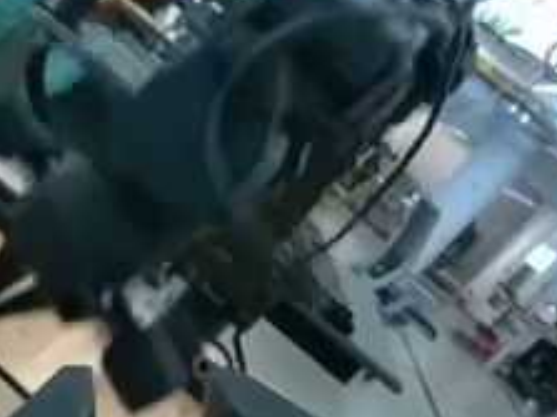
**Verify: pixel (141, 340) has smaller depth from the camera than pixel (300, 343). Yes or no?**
yes

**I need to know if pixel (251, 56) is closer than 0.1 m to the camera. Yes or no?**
no

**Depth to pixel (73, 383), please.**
0.09 m

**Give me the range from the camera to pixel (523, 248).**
5.17 m

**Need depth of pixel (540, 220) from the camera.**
5.15 m

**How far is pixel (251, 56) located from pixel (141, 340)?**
0.15 m

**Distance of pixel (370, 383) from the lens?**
1.26 m

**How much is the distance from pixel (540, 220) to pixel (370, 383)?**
4.12 m

